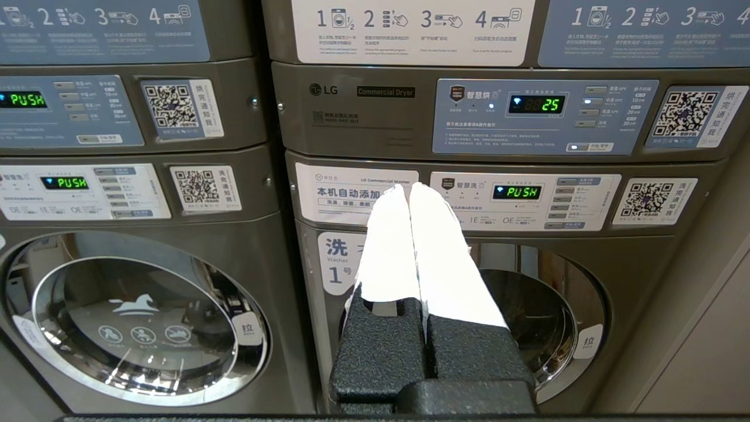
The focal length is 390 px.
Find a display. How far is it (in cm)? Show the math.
Position in the image: (545, 104)
Edge pixels: (510, 104), (563, 104)
Size in the image = 563 − 510 = 53 px
Actual size ≈ 7.0 cm
Distance = focal length × actual size / size in the image = 390 × 7.0 / 53 = 51.5 cm
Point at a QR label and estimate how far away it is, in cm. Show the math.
Position in the image: (204, 182)
Edge pixels: (177, 190), (236, 186)
Size in the image = √((236 − 177)² + (190 − 186)²) = 59 px
Actual size ≈ 9.5 cm
Distance = focal length × actual size / size in the image = 390 × 9.5 / 59 = 62.8 cm
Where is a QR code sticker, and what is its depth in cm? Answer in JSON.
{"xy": [688, 106], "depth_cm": 50.8}
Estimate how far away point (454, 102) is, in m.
0.51
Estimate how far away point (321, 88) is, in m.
0.51
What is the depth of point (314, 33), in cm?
47.6
